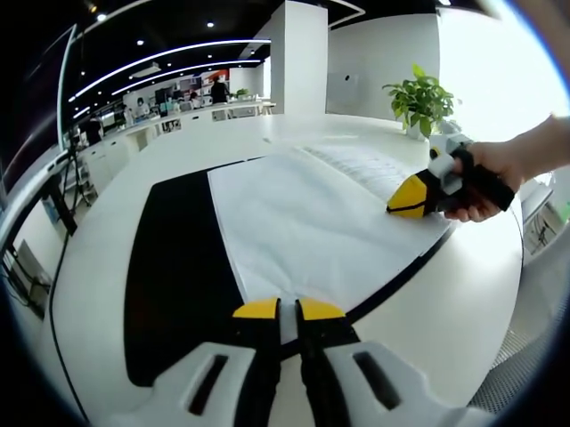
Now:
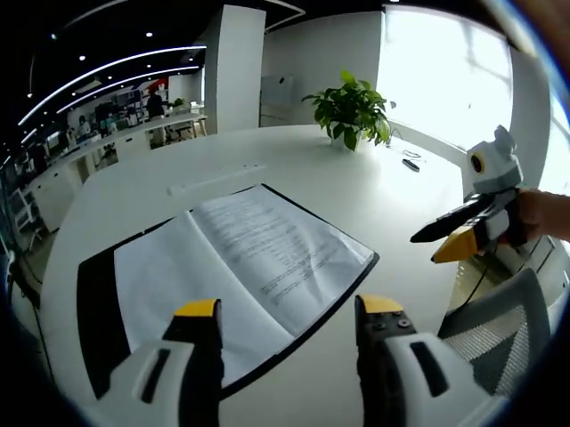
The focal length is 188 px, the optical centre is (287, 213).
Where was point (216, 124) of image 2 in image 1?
[283, 113]
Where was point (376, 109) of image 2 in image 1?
[445, 104]
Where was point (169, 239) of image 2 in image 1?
[282, 164]
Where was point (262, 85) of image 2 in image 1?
[328, 81]
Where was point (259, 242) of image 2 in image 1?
[379, 174]
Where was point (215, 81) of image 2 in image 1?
[283, 71]
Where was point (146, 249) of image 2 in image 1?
[253, 170]
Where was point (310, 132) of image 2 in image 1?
[382, 123]
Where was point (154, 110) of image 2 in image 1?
[218, 96]
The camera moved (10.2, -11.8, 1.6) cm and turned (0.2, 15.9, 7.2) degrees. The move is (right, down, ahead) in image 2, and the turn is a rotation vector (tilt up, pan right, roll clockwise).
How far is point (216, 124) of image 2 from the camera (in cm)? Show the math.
Match in image 1: (283, 113)
Lens distortion: too large to triangulate
Estimated depth ≈ 242.2 cm
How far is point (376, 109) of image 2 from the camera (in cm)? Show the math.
Match in image 1: (445, 104)
Lens distortion: too large to triangulate
Estimated depth ≈ 65.8 cm
